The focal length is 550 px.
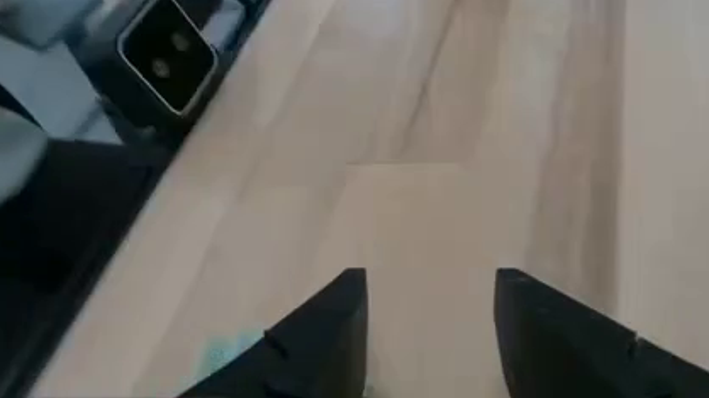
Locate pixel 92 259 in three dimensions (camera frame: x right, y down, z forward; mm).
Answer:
(-116, 27, 249)

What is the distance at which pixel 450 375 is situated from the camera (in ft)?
0.502

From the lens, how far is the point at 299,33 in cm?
30.2

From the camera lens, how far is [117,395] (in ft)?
0.640

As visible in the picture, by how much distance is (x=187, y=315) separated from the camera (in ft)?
0.674

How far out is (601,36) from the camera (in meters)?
0.211

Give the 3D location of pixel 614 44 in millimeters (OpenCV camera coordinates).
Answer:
(100, -59, 205)

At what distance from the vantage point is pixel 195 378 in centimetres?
18.7

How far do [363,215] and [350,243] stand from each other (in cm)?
1.2

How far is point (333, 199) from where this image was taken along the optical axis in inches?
8.40

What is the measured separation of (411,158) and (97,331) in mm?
140

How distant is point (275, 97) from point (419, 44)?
0.244ft

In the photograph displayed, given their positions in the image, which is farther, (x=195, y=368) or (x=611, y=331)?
(x=195, y=368)

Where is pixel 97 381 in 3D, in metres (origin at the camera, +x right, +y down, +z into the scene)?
(-0.093, 0.066, 0.203)

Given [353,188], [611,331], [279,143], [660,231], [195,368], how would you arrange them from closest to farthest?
[611,331] < [660,231] < [195,368] < [353,188] < [279,143]

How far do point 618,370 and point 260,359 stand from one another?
0.142ft

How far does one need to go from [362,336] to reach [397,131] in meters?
0.142

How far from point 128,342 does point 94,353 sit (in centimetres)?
1.6

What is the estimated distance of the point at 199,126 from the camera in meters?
0.283

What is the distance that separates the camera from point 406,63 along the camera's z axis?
0.248m

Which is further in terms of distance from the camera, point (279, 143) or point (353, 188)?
point (279, 143)

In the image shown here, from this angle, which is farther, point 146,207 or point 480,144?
point 146,207

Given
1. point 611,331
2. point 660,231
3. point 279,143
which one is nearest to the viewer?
point 611,331
